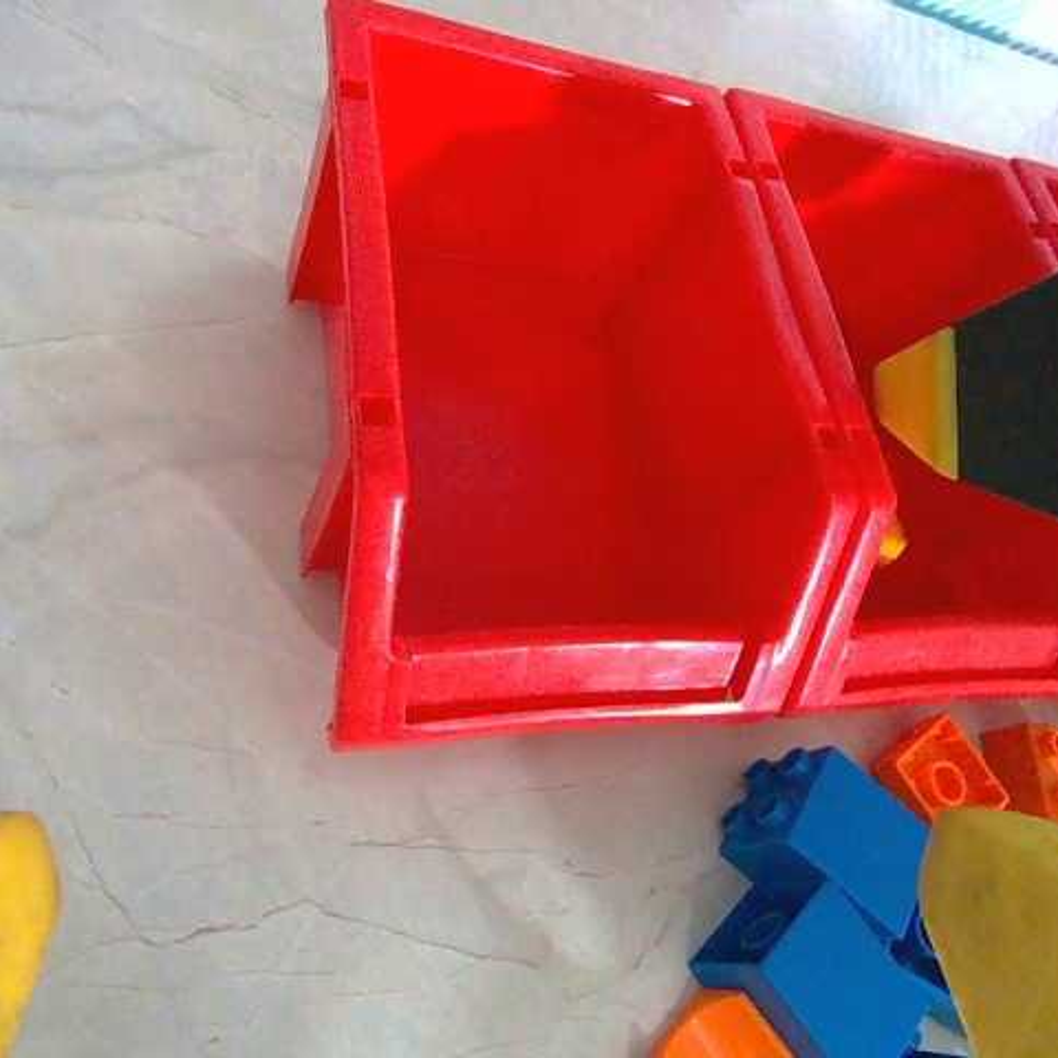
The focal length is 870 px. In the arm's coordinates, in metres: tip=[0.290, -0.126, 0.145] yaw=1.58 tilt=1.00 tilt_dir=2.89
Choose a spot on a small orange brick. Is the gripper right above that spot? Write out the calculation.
Small orange brick: at (935, 770)
Where the gripper would land: (285, 933)
Error right in the picture ≈ 0.189 m
Error up in the picture ≈ 0.046 m
Picture right, in the arm's axes = (cos(yaw), sin(yaw)) = (cos(1.58), sin(1.58)) = (-0.009, 1.000)
Picture up, in the arm's axes = (-sin(yaw), cos(yaw)) = (-1.000, -0.009)
Move = error right · picture right + error up · picture up = 0.189 · (-0.009, 1.000) + 0.046 · (-1.000, -0.009) = (-0.048, 0.189) m
Goal = tip + move = (0.290, -0.126) + (-0.048, 0.189) = (0.242, 0.063) m
Length of the move = √((-0.048)² + 0.189²) = 0.195 m
Lined up (within 0.02 m)? 0.195 ≥ 0.02, so no
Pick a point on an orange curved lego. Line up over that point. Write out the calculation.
Orange curved lego: at (724, 1026)
Where the gripper would land: (285, 933)
Error right in the picture ≈ 0.105 m
Error up in the picture ≈ -0.020 m
Picture right, in the arm's axes = (cos(yaw), sin(yaw)) = (cos(1.58), sin(1.58)) = (-0.009, 1.000)
Picture up, in the arm's axes = (-sin(yaw), cos(yaw)) = (-1.000, -0.009)
Move = error right · picture right + error up · picture up = 0.105 · (-0.009, 1.000) + (-0.020) · (-1.000, -0.009) = (0.019, 0.105) m
Goal = tip + move = (0.290, -0.126) + (0.019, 0.105) = (0.309, -0.021) m
Length of the move = √(0.019² + 0.105²) = 0.107 m
Lined up before moving (within 0.02 m)? 0.107 ≥ 0.02, so no
